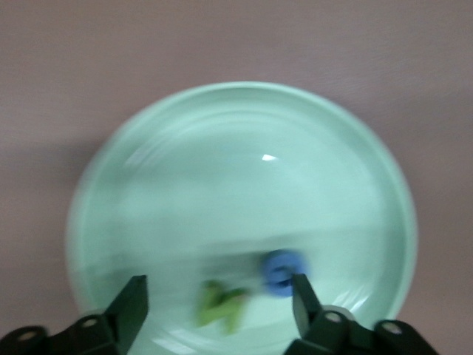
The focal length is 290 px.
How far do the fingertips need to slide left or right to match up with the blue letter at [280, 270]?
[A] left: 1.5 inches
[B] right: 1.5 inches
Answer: B
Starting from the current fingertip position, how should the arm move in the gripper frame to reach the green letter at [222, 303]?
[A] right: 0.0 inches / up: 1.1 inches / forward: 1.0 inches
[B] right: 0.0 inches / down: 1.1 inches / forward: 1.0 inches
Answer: B
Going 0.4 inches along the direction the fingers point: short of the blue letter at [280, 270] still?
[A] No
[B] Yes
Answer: B
